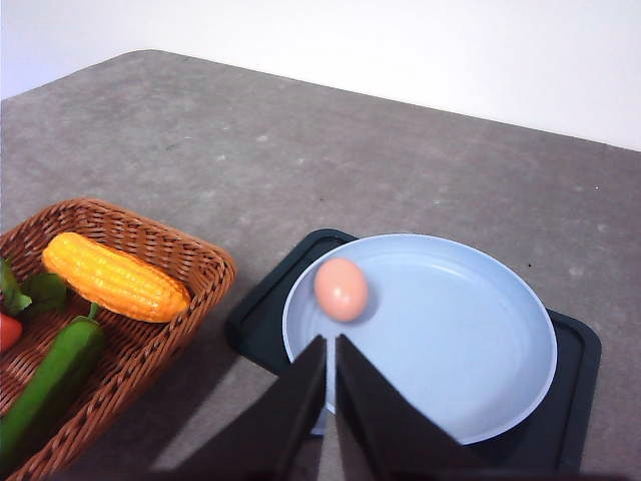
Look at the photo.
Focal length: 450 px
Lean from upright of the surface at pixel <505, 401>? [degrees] 50°.
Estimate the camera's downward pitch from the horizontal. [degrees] 41°.
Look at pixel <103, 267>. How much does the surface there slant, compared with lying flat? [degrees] 18°.
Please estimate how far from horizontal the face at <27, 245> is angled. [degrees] 70°.
